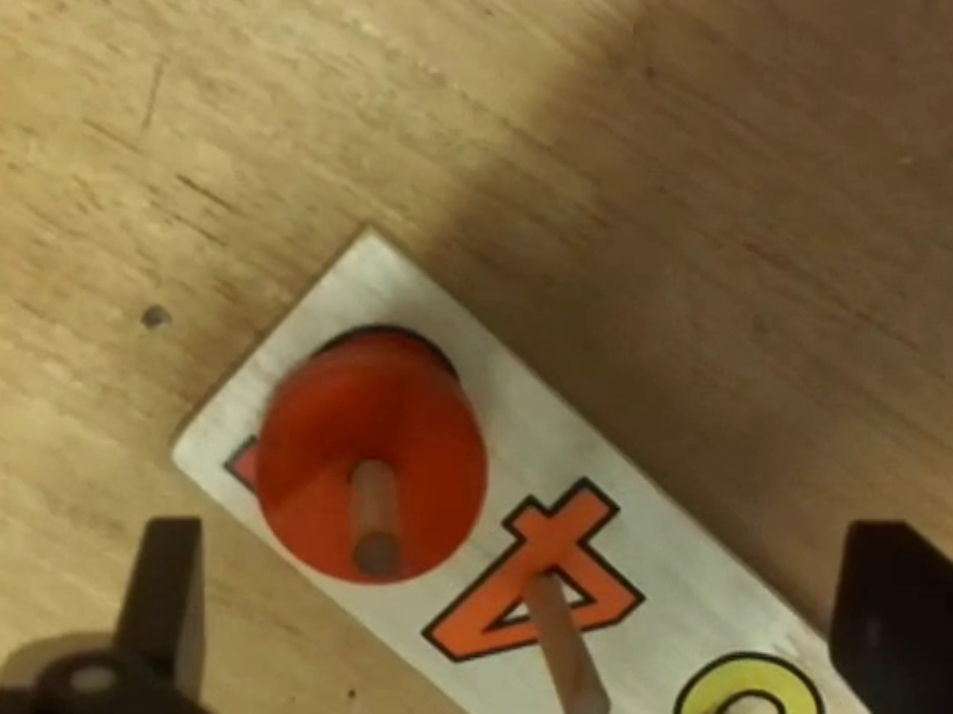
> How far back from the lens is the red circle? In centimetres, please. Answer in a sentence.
The photo places the red circle at a depth of 19 cm.
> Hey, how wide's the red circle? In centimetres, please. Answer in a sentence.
A grasp on the red circle requires a jaw opening of about 4 cm.
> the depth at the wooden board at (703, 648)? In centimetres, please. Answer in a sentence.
Relative to the camera, the wooden board at (703, 648) sits at a depth of 22 cm.
